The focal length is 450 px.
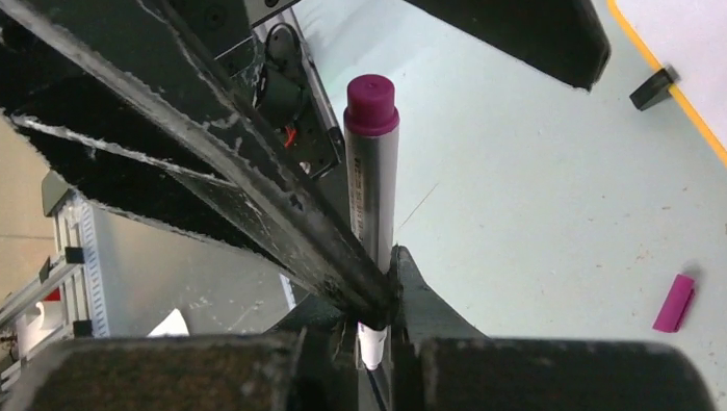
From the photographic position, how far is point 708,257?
0.296 m

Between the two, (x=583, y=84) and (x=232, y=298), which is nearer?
(x=583, y=84)

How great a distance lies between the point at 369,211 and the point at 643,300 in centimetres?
29.7

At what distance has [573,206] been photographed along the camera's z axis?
1.141 feet

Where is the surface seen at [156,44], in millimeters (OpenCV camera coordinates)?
(-29, -22, 62)

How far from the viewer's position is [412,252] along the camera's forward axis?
1.371ft

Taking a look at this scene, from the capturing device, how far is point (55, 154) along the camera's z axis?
0.098m

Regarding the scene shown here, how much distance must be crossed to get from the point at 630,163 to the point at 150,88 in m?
0.354

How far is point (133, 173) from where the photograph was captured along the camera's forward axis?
0.103 m

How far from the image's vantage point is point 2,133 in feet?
4.202

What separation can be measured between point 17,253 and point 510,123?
65.52 inches

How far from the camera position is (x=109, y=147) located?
0.082 m

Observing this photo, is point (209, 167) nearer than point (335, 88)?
Yes

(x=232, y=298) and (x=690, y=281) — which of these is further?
(x=232, y=298)

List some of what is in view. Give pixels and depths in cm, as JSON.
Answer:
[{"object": "loose cap", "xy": [674, 301], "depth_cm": 29.8}, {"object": "marker", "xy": [371, 179], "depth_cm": 9.7}]

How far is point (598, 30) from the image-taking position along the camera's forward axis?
0.110 meters

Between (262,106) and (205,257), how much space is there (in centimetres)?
21.8

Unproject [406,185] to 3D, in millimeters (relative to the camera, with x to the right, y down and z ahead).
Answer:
(42, -19, 432)
